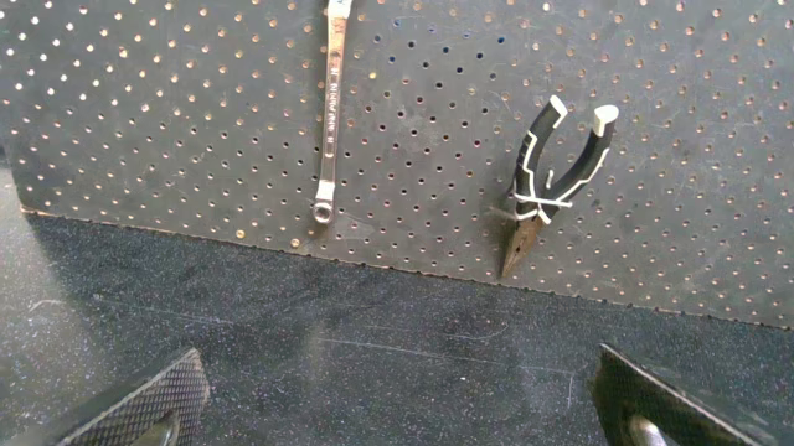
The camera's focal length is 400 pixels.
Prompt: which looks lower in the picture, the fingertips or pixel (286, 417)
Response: pixel (286, 417)

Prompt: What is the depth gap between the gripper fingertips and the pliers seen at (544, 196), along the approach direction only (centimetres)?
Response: approx. 22.4 cm

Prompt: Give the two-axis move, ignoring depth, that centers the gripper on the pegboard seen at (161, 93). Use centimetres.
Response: left 19.5 cm, then up 2.6 cm

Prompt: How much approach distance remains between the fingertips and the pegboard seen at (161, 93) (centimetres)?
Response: approx. 26.6 cm

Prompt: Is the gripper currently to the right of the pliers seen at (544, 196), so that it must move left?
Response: nope

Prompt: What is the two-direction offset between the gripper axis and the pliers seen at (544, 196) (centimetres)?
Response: right 11.5 cm, then down 4.5 cm

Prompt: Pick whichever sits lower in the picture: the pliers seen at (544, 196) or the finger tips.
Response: the finger tips

